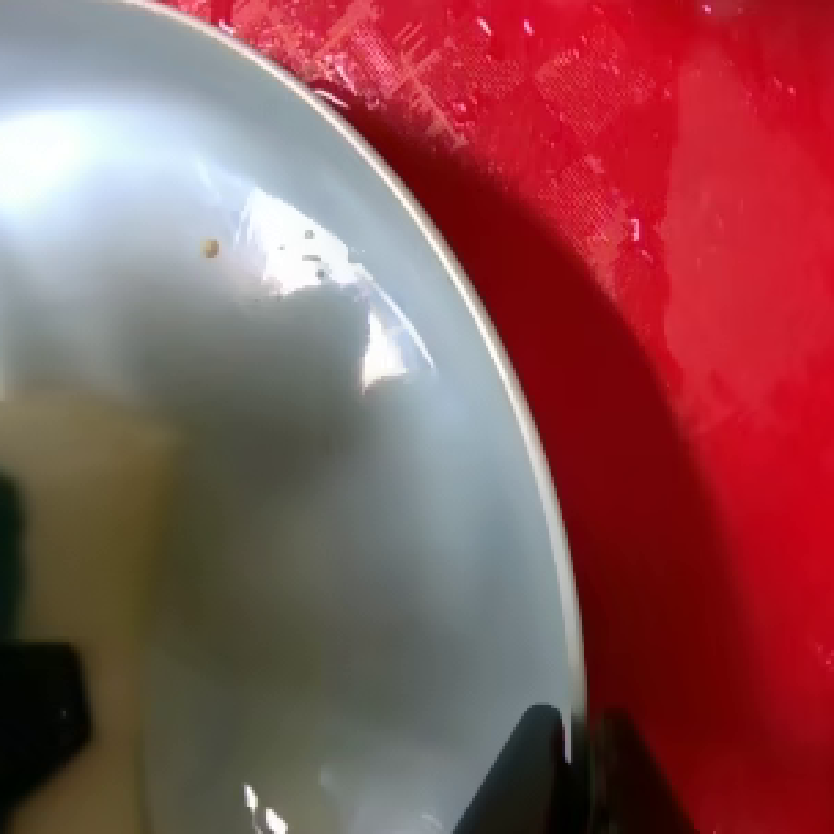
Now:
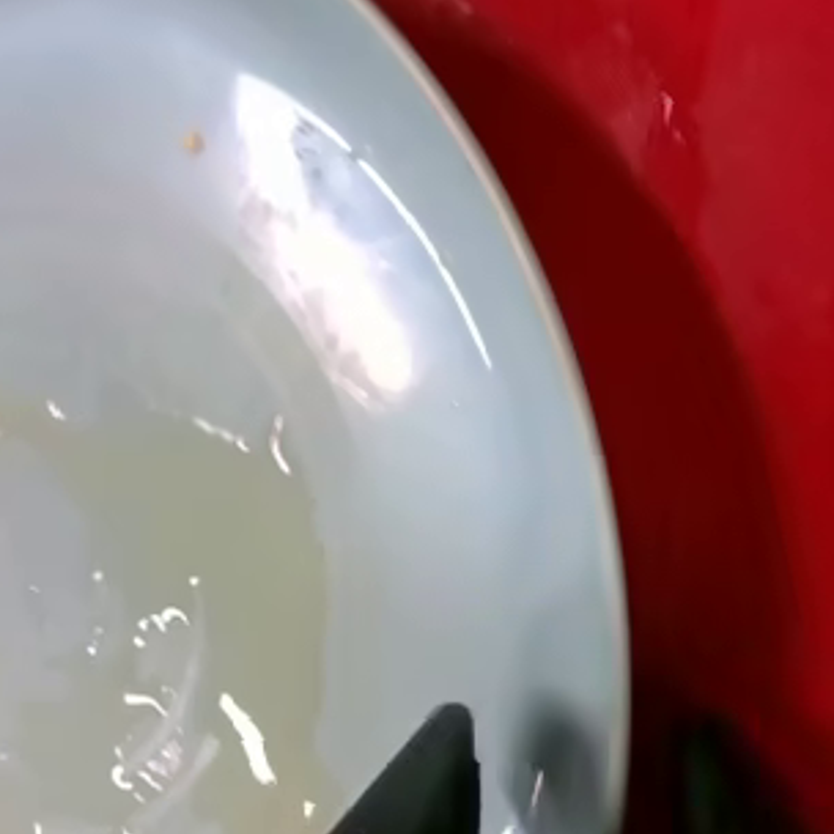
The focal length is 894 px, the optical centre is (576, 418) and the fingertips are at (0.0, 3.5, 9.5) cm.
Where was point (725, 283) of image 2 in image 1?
[681, 381]
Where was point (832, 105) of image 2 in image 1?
[774, 229]
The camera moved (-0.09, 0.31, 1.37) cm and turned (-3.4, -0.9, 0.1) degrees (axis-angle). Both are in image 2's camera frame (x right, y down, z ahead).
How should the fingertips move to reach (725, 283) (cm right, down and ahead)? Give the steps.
Same point in image 1: (681, 381)
Lens distortion: small
Without the rotation = (681, 381) rotated by (3.4, 0.9, -0.1) degrees = (696, 327)
Shift in y = 327 - 283 = 44 px
Pixels from centre = 327 - 418 = -91 px
Depth = (focal length * move down - pixels from centre * move ahead) / shift = (894 * 0.31 - (-91) * 1.37) / 44 = (277.14 - (-124.67)) / 44 = 401.81 / 44 = 9.1 cm
Right of the camera = (x - centre x) * depth / focal length = (725 - 576) * 9.1 / 894 = 1.5 cm
Down from the camera = (y - centre y) * depth / focal length = (283 - 418) * 9.1 / 894 = -1.4 cm
Offset = (right, down, depth) - fingertips = (1.5, -1.4, 9.1) - (0.0, 3.5, 9.5) = (1.5, -4.9, -0.4) cm
Would the fingertips close on that exact spot? no
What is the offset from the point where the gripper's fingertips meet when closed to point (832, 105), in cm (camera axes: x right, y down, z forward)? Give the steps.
Same point in image 1: (774, 229)
Lens distortion: small
Without the rotation = (774, 229) rotated by (3.4, 0.9, -0.1) degrees = (791, 172)
Shift in y = 172 - 105 = 67 px
Pixels from centre = 172 - 418 = -246 px
Depth = (focal length * move down - pixels from centre * move ahead) / shift = (894 * 0.31 - (-246) * 1.37) / 67 = (277.14 - (-337.02)) / 67 = 614.16 / 67 = 9.2 cm
Right of the camera = (x - centre x) * depth / focal length = (832 - 576) * 9.2 / 894 = 2.6 cm
Down from the camera = (y - centre y) * depth / focal length = (105 - 418) * 9.2 / 894 = -3.2 cm
Offset = (right, down, depth) - fingertips = (2.6, -3.2, 9.2) - (0.0, 3.5, 9.5) = (2.6, -6.7, -0.3) cm
Would the fingertips close on that exact spot? no
